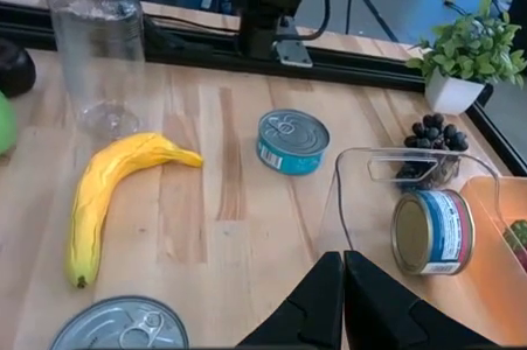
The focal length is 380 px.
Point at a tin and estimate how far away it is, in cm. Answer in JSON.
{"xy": [293, 134], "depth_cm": 44.7}
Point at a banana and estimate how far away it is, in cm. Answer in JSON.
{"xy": [143, 151], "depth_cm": 37.4}
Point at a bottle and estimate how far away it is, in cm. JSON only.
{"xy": [96, 23], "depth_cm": 32.0}
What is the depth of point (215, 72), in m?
0.547
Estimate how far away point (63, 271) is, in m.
0.302
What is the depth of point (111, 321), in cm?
25.8
